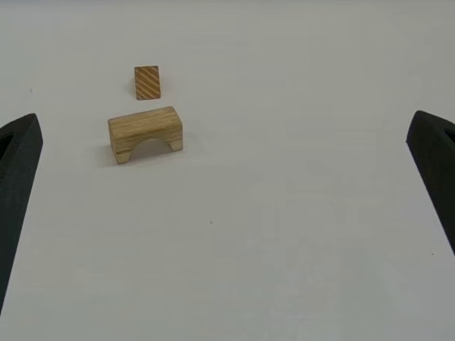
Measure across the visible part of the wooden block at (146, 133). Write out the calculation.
Actual size ≈ 6.1 cm
Edge pixels: (111, 142), (182, 125)
Apparent size = √((182 - 111)² + (142 - 125)²) = 73 px
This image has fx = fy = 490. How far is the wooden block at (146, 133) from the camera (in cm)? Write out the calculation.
Distance = focal length × actual size / apparent size = 490 × 6.1 / 73 = 40.9 cm
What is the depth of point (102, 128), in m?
0.464
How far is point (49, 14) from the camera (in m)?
0.648
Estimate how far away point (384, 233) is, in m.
0.367
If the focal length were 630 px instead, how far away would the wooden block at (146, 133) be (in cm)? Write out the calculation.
Distance = focal length × actual size / apparent size = 630 × 6.1 / 73 = 52.6 cm
